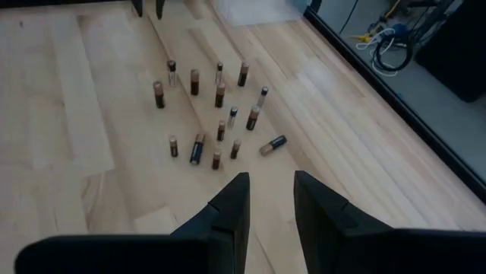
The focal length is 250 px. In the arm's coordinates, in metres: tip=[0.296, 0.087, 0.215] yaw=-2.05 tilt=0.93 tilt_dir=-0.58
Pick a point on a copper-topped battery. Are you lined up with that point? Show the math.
Copper-topped battery: pixel (194, 72)
Where the gripper would land if lowered straight down: (227, 253)
Error right in the image ≈ -0.068 m
Error up in the image ≈ 0.259 m
Image right, in the arm's axes = (cos(yaw), sin(yaw)) = (cos(-2.05), sin(-2.05)) = (-0.461, -0.887)
Image up, in the arm's axes = (-sin(yaw), cos(yaw)) = (0.887, -0.461)
Move = error right × image right + error up × image up = -0.068 × (-0.461, -0.887) + 0.259 × (0.887, -0.461) = (0.261, -0.059) m
Target = tip + move = (0.296, 0.087) + (0.261, -0.059) = (0.557, 0.028) m
Length of the move = √(0.261² + (-0.059)²) = 0.268 m
Lined up (within 0.02 m)? 0.268 ≥ 0.02, so no
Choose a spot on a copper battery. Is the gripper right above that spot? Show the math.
Copper battery: pixel (255, 109)
Where the gripper would land if lowered straight down: (227, 253)
Error right in the image ≈ 0.031 m
Error up in the image ≈ 0.196 m
Image right, in the arm's axes = (cos(yaw), sin(yaw)) = (cos(-2.05), sin(-2.05)) = (-0.461, -0.887)
Image up, in the arm's axes = (-sin(yaw), cos(yaw)) = (0.887, -0.461)
Move = error right × image right + error up × image up = 0.031 × (-0.461, -0.887) + 0.196 × (0.887, -0.461) = (0.160, -0.118) m
Target = tip + move = (0.296, 0.087) + (0.160, -0.118) = (0.456, -0.031) m
Length of the move = √(0.160² + (-0.118)²) = 0.199 m
Lined up (within 0.02 m)? 0.199 ≥ 0.02, so no
